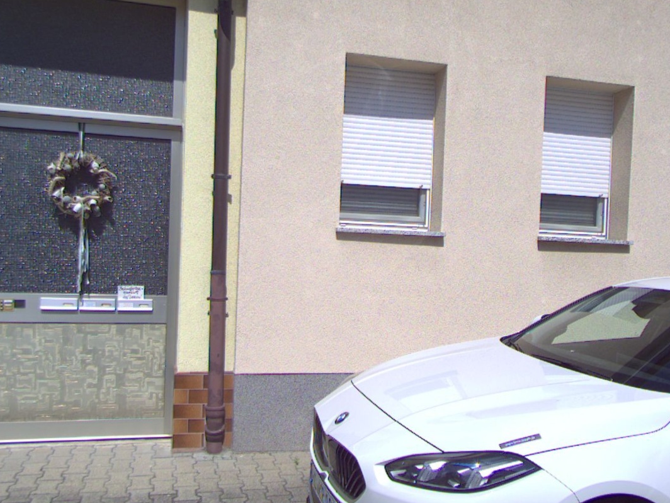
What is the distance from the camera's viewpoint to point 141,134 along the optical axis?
4.66 metres

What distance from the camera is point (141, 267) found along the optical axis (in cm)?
468

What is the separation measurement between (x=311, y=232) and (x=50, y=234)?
1.92 metres

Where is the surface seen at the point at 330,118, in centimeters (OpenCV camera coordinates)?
(-4, -95, 464)

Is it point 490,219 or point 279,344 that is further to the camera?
point 490,219

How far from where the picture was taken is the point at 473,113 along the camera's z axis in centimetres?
498

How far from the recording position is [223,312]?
457 centimetres

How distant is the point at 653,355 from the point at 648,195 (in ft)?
5.75

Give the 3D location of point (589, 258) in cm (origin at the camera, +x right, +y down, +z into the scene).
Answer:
(215, 6, 530)

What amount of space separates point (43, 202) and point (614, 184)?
183 inches

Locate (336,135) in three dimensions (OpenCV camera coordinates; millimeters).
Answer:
(9, -887, 4953)

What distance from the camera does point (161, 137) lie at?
15.2ft

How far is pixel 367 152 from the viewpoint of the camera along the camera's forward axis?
502 centimetres

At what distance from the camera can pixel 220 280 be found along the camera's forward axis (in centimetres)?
456

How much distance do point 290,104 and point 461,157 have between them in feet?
4.62

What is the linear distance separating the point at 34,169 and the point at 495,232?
3555 millimetres

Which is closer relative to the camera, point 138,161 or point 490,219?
point 138,161

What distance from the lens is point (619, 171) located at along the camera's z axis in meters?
5.45

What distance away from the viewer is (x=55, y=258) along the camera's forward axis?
4480 mm

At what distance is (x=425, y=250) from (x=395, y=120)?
107 cm

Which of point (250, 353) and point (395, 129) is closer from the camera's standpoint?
point (250, 353)
